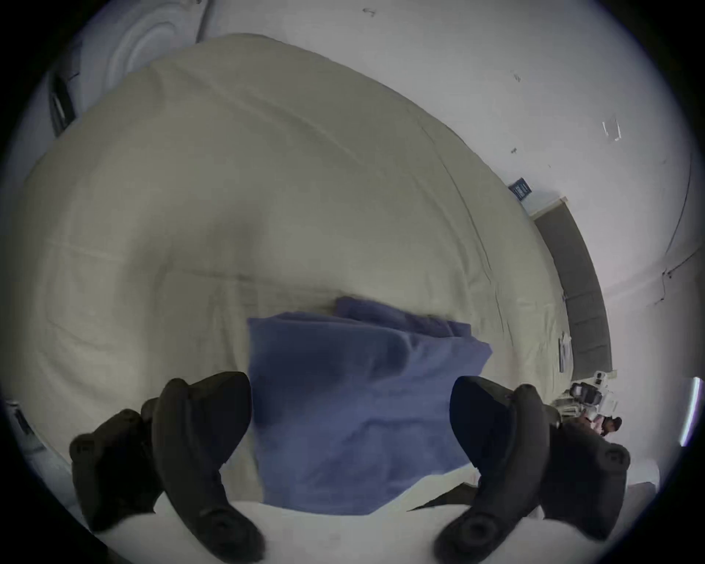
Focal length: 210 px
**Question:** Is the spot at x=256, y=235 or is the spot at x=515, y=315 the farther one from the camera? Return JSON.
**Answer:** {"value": "spot at x=515, y=315"}

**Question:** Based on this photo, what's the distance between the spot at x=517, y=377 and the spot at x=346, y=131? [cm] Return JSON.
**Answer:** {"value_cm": 56.6}

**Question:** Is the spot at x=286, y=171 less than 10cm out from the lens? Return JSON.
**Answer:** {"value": false}

